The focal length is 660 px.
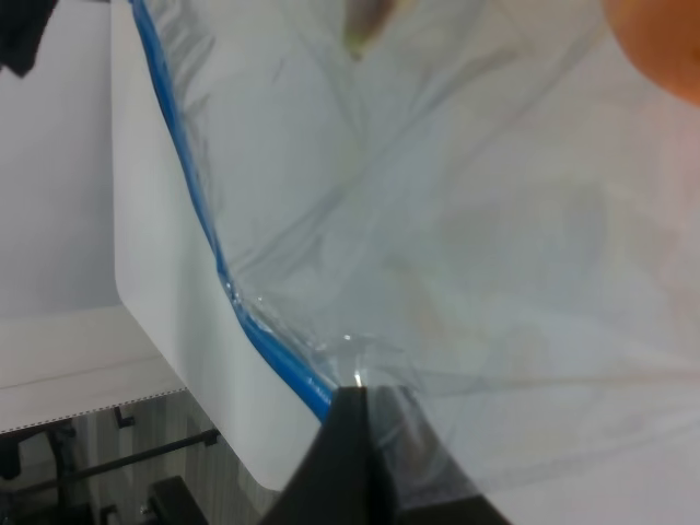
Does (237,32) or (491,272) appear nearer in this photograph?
(491,272)

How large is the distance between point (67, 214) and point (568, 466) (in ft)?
2.019

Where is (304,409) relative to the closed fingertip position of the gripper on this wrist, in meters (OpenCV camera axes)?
(-0.035, 0.070, 0.335)

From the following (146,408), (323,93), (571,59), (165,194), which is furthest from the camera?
(146,408)

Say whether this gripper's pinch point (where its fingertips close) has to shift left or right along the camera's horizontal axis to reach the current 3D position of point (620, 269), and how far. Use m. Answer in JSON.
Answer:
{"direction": "right", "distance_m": 0.098}

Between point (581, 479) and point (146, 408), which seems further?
point (146, 408)

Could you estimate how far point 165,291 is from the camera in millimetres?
631

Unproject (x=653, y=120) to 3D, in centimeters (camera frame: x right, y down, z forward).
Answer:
(10.4, -4.9, 23.1)

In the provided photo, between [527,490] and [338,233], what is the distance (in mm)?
174

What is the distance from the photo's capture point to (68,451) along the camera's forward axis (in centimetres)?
355.2

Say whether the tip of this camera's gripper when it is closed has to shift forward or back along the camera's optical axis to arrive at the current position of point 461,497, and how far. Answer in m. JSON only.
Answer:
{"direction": "back", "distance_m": 0.038}

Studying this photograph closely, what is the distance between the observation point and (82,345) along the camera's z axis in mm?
1066

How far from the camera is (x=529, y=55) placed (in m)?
0.268

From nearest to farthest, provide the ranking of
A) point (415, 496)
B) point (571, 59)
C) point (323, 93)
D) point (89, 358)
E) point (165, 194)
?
point (415, 496) < point (571, 59) < point (323, 93) < point (165, 194) < point (89, 358)

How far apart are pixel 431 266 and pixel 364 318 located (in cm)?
6.3

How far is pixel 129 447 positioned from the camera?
291.5 cm

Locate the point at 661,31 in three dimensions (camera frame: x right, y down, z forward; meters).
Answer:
(0.102, -0.077, 0.223)

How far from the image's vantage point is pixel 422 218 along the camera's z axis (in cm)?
33.8

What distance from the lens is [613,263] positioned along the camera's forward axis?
0.833ft

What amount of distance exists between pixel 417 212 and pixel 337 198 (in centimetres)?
6.9

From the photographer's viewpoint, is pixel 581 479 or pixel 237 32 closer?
pixel 581 479

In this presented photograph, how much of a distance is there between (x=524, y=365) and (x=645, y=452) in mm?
61

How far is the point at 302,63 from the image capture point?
39.9 cm

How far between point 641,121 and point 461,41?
0.095 m

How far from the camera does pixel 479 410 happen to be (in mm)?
320

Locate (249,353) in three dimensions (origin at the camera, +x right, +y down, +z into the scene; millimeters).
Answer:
(-78, 69, 509)

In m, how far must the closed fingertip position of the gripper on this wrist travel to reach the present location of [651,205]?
0.164
